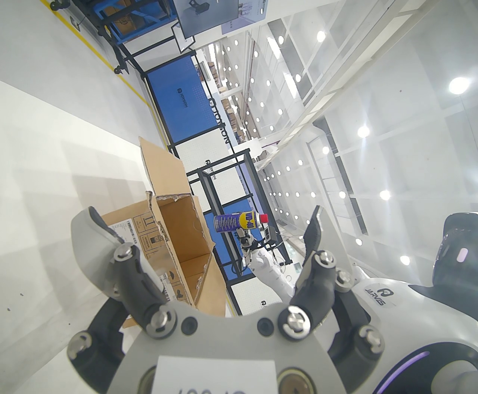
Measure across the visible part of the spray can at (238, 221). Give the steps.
Real size ≈ 19.7 cm
Edge pixels: (213, 224), (267, 218)
Apparent size = sqrt((267 - 213)^2 + (224 - 218)^2) = 54 px
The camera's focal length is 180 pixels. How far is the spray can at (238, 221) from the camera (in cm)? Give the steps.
Distance = focal length * real size / apparent size = 180 * 19.7 / 54 = 65.7 cm
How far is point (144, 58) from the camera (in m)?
3.05
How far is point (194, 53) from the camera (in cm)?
330.1
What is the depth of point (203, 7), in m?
2.06
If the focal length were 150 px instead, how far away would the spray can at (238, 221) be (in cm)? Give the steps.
Distance = focal length * real size / apparent size = 150 * 19.7 / 54 = 54.7 cm
